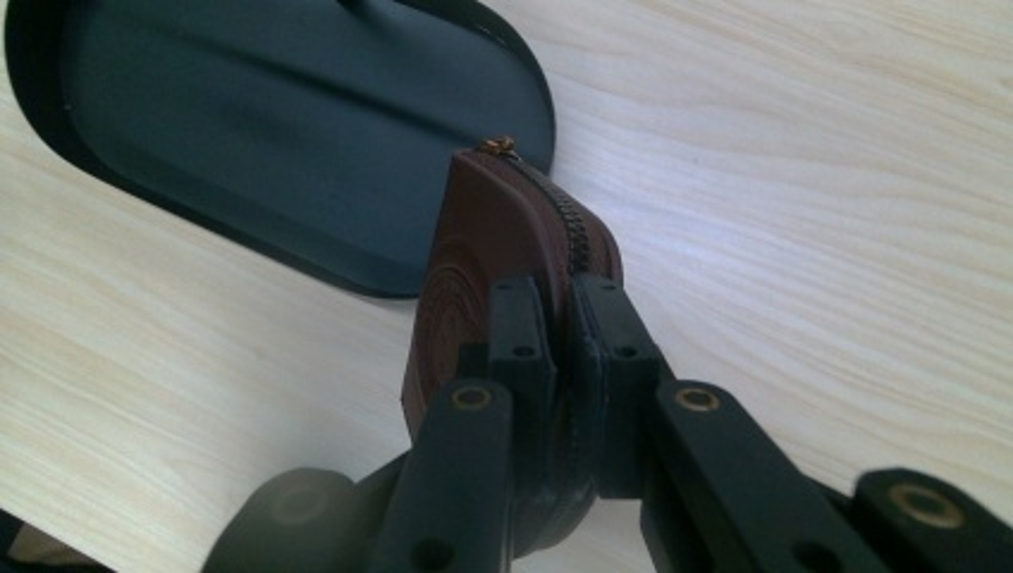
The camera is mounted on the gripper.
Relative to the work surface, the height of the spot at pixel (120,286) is 0.0 centimetres.
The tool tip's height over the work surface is 15.7 centimetres.
